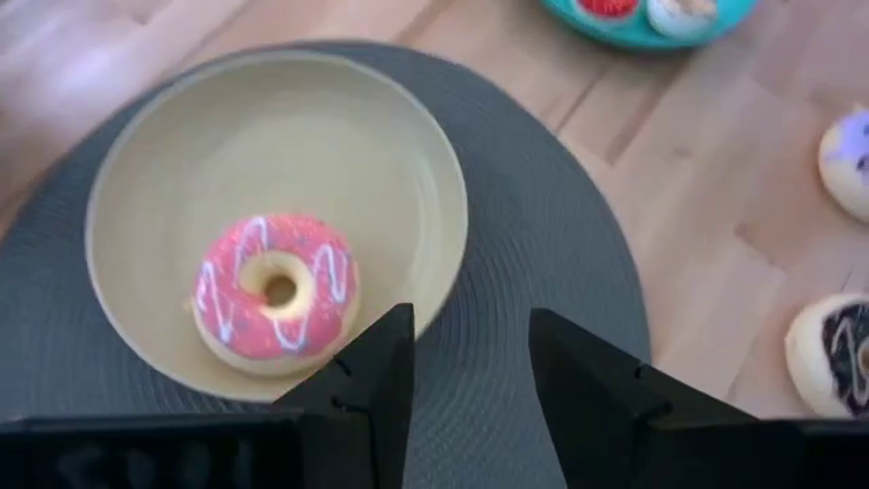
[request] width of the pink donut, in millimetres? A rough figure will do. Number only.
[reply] 79
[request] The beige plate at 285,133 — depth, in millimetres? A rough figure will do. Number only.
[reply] 270
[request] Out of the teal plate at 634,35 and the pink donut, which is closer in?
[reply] pink donut
